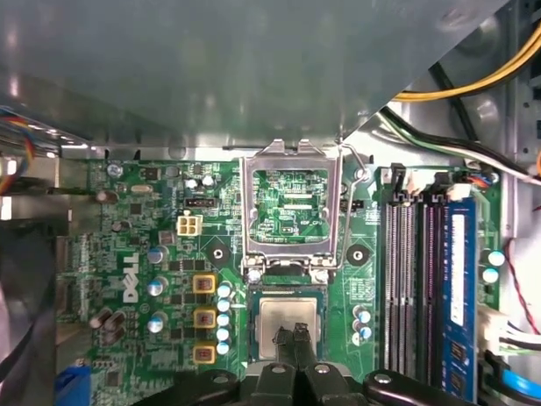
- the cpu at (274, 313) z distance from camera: 181 mm.
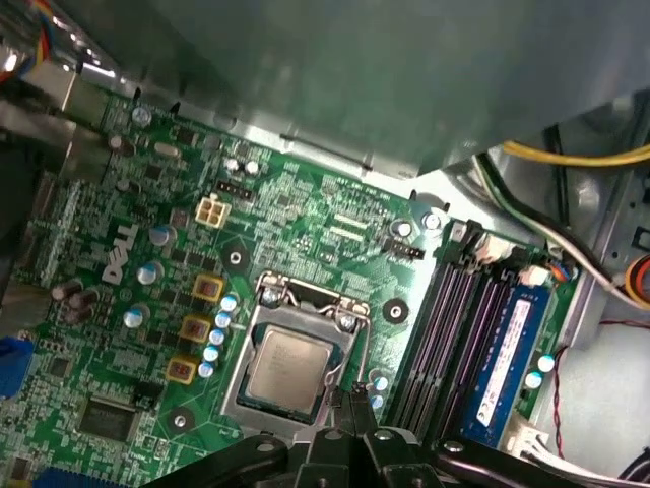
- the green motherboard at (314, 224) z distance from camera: 177 mm.
